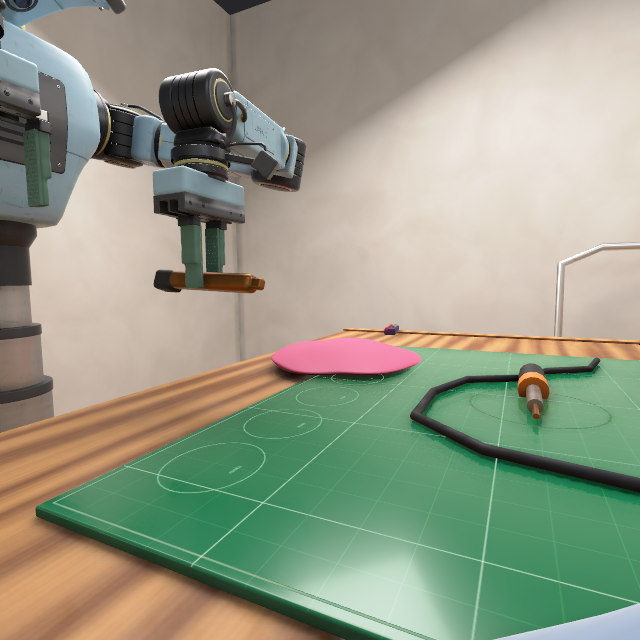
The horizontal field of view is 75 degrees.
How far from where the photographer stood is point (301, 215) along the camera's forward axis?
256.6 centimetres

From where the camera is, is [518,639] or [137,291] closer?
[518,639]

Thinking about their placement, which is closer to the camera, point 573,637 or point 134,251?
point 573,637

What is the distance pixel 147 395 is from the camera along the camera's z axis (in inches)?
21.67

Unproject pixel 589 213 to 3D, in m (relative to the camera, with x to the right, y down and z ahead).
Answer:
(1.252, -0.495, 1.916)

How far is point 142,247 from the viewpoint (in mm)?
2104

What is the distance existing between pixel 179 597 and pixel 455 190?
2.263 meters

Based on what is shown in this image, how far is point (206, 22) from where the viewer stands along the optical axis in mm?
2469

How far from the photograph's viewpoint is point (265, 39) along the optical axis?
2564 millimetres

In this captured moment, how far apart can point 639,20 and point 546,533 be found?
95.89 inches

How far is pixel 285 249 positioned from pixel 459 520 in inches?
97.61

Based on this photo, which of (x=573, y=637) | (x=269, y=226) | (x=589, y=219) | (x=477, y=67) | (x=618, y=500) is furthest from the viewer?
(x=269, y=226)

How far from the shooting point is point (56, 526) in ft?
0.840

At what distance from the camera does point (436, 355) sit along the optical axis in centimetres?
77.2

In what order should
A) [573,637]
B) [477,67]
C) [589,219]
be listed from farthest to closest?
[477,67] > [589,219] > [573,637]

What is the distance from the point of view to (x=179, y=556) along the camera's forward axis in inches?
8.45

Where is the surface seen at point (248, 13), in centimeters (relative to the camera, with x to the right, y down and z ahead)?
(-45.1, -193.3, 260.0)

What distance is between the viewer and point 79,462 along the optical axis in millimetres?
347

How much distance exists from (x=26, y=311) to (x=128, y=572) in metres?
0.587

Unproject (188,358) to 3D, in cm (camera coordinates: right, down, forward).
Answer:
(-77.3, 22.6, 242.3)

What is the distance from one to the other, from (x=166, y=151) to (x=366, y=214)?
5.654 feet

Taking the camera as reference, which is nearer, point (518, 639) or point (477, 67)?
point (518, 639)

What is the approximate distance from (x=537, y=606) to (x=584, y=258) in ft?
7.033
